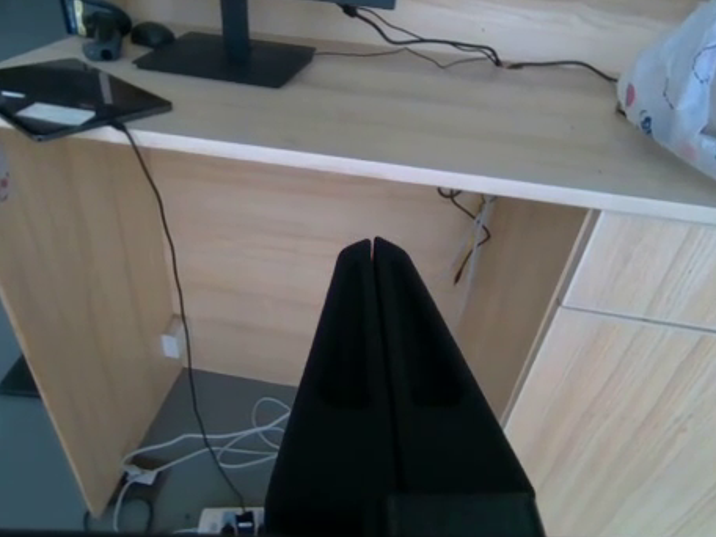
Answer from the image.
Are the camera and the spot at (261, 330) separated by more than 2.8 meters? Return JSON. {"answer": false}
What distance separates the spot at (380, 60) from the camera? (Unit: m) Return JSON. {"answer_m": 0.846}
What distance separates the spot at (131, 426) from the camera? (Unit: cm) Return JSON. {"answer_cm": 121.5}
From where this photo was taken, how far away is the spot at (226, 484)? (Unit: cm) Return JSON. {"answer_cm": 122.9}
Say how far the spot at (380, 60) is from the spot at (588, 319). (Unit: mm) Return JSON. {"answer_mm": 513}
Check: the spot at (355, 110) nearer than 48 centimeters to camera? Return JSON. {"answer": false}
